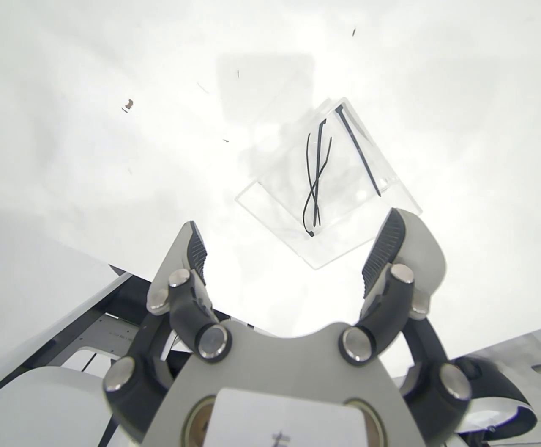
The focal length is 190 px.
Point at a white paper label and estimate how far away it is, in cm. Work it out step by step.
Location: (245, 418)
Edges: (211, 417), (363, 417)
Span in pixels = 363 - 211 = 152 px
Physical span ≈ 3.4 cm
Depth = focal length · physical span / span in pixels = 190 · 3.4 / 152 = 4.2 cm
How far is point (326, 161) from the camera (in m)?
0.159
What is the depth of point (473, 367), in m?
1.471
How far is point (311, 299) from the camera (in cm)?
25.7
